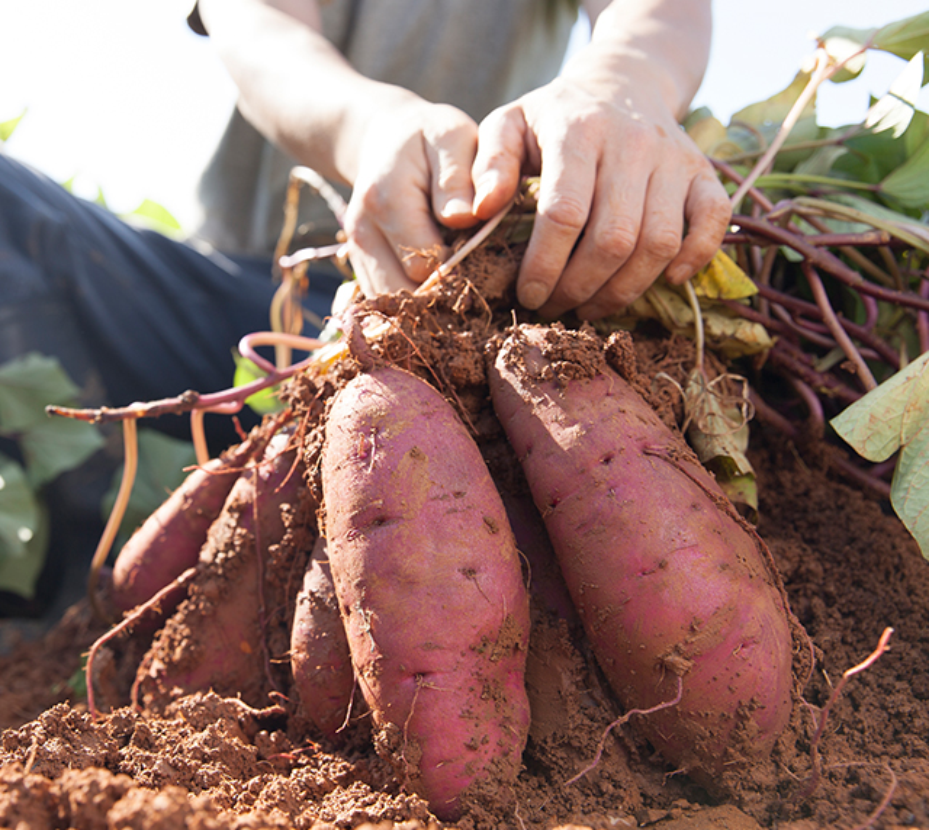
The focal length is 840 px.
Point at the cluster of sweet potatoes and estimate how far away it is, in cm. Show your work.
Position in the image: (466, 570)
Opposite edges: (124, 553), (780, 588)
Size in the image = √((780 − 124)² + (588 − 553)²) = 657 px
True size ≈ 25.6 cm
Distance = focal length × true size ÷ size in the image = 840 × 25.6 ÷ 657 = 32.7 cm
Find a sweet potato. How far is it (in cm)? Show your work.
Position in the image: (651, 553)
Opposite edges: (524, 327), (755, 753)
Size in the image = √((755 − 524)² + (753 − 327)²) = 485 px
True size ≈ 18.8 cm
Distance = focal length × true size ÷ size in the image = 840 × 18.8 ÷ 485 = 32.6 cm
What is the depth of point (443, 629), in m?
0.31
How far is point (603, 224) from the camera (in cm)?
36.5
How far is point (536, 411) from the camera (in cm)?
34.7
